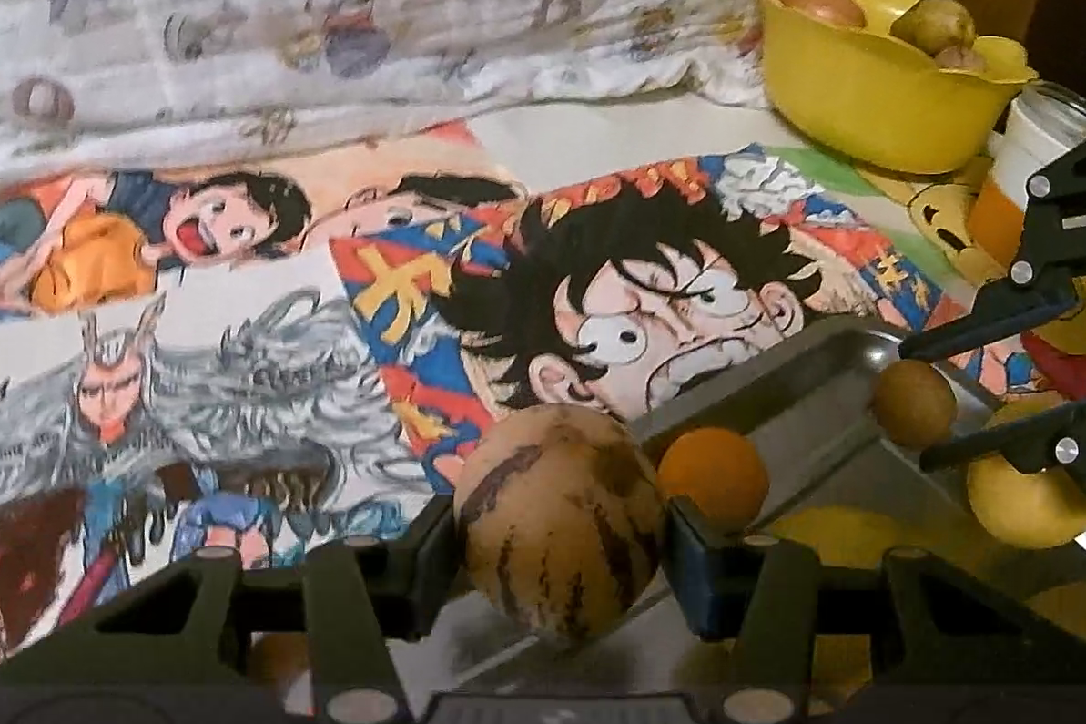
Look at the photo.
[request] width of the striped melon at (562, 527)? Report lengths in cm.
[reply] 4.7
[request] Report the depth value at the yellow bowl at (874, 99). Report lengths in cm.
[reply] 35.5
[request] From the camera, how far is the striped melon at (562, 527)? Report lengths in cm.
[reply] 13.1
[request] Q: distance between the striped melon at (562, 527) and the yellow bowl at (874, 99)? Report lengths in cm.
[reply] 34.6
